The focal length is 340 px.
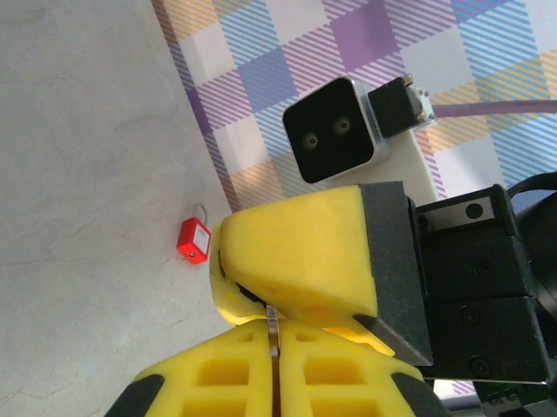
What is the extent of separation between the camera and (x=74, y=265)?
272 mm

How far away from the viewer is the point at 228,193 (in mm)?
660

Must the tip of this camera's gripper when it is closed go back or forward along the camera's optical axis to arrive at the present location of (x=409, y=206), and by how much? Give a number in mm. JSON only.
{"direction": "forward", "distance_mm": 29}

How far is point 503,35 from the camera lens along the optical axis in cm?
50.2

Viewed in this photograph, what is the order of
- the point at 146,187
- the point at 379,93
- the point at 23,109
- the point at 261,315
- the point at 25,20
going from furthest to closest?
1. the point at 146,187
2. the point at 25,20
3. the point at 23,109
4. the point at 379,93
5. the point at 261,315

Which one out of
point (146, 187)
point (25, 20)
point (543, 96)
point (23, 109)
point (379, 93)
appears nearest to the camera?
point (379, 93)

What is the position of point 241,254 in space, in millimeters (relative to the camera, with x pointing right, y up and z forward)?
(-7, -11, 79)

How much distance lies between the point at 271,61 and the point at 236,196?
25.3 centimetres

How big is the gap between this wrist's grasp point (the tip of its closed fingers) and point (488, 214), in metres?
0.09

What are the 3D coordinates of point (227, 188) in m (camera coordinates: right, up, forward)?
(-0.088, 0.041, 0.658)

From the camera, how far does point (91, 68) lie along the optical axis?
36.4 cm

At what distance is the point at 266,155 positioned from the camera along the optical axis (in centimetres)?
62.9

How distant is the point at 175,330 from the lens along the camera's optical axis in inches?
14.09

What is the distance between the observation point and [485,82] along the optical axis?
520 mm

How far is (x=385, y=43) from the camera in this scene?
0.55 meters

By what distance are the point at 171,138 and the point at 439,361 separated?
43.6 centimetres

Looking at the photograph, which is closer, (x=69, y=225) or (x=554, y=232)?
(x=554, y=232)

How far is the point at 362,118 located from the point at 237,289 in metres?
0.10

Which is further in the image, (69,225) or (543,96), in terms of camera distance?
(543,96)

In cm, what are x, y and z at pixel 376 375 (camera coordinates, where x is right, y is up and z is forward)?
(1.9, -3.1, 6.3)

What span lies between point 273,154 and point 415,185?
482 millimetres

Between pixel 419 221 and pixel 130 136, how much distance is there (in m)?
0.35

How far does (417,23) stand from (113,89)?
45.8 cm

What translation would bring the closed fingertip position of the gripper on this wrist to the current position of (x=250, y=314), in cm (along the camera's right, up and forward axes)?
(-0.7, 0.6, 0.2)

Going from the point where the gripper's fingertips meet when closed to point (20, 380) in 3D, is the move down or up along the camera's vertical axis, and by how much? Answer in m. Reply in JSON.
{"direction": "down", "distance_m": 0.072}

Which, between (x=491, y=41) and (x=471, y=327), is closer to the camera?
(x=471, y=327)

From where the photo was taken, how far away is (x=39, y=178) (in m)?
0.27
